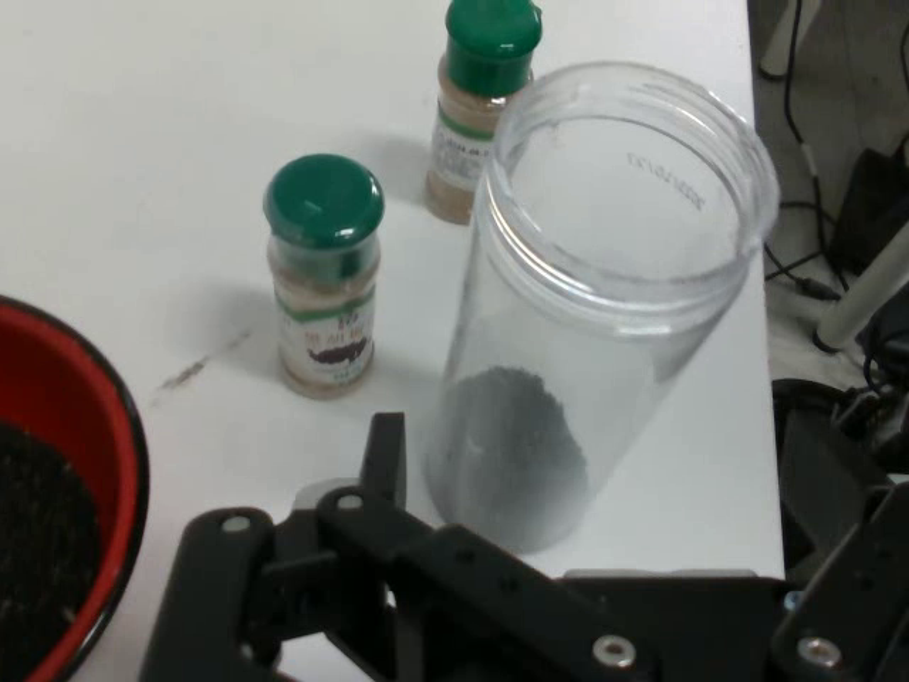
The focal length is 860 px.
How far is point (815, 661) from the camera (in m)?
0.093
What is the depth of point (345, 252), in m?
0.263
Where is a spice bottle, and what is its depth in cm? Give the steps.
Pixel: (323, 199)
Opposite edges: (273, 276), (375, 276)
Size in pixels = 375 - 273 = 102 px
Real size ≈ 3.3 cm
Distance = focal length × real size / size in pixels = 860 × 3.3 / 102 = 27.8 cm
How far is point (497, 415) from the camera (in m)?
0.233
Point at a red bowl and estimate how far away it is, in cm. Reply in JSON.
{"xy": [64, 394], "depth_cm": 28.8}
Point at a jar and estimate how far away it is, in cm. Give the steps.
Pixel: (629, 192)
Opposite edges: (470, 252), (686, 360)
Size in pixels = √((686 - 470)² + (360 - 252)²) = 241 px
Real size ≈ 5.5 cm
Distance = focal length × real size / size in pixels = 860 × 5.5 / 241 = 19.6 cm
